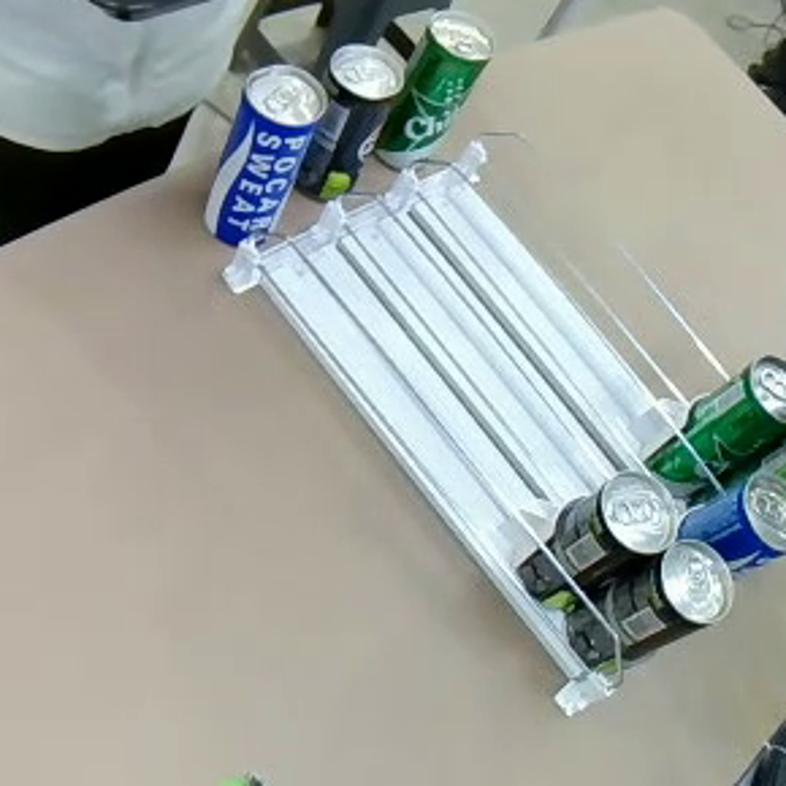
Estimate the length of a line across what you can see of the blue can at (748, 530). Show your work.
Physical size ≈ 5.2 cm
Edges: (724, 491), (768, 563)
Apparent size = sqrt((768 - 724)^2 + (563 - 491)^2) = 84 px
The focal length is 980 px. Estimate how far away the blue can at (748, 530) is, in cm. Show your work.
Distance = focal length * physical size / apparent size = 980 * 5.2 / 84 = 60.7 cm
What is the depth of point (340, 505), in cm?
62.3
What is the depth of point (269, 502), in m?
0.60
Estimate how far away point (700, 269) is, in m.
0.85
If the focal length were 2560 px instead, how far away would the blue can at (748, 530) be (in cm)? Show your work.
Distance = focal length * physical size / apparent size = 2560 * 5.2 / 84 = 158.5 cm
